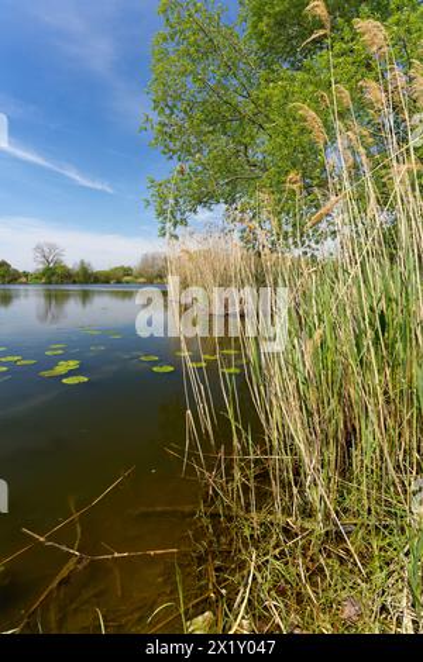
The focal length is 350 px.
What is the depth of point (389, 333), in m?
1.675
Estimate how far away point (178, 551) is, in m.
1.635
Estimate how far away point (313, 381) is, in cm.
175.6
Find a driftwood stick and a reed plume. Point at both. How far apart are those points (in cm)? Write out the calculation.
Driftwood stick: at (100, 555), depth ≈ 160.5 cm
Reed plume: at (313, 123), depth ≈ 184.2 cm
Offset across the image ≈ 234.7 cm
Depth offset = 184.2 - 160.5 = 23.7 cm
Straight-line distance = sqrt(offset across the image^2 + depth offset^2) = sqrt(234.7^2 + 23.7^2) = 235.9 cm
